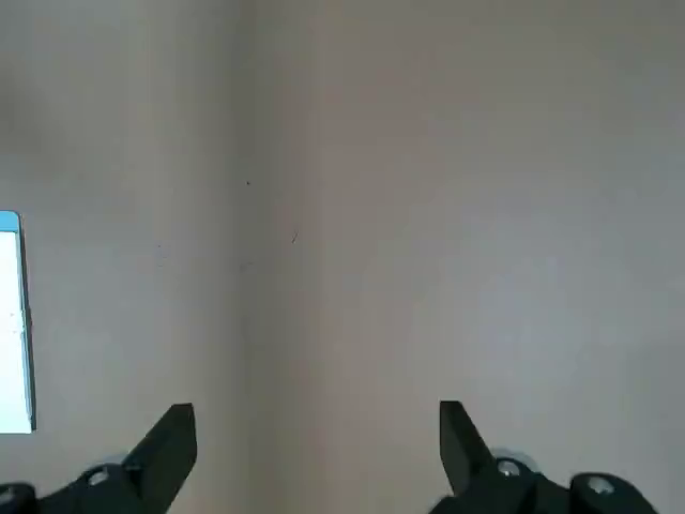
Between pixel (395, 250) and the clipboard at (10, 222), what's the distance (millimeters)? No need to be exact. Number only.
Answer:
543
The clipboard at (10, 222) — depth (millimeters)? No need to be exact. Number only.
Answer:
577
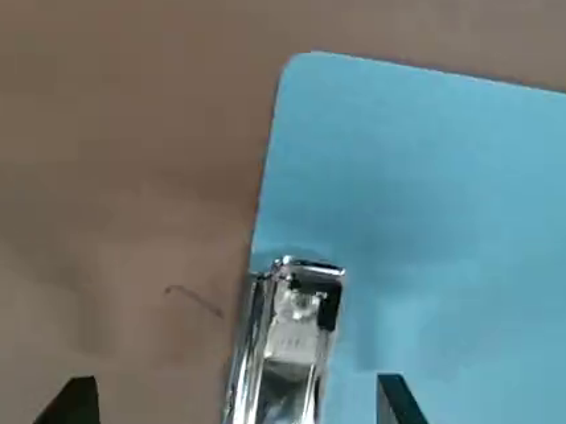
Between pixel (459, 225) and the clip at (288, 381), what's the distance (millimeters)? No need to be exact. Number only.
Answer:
71
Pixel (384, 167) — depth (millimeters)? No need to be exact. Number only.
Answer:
152
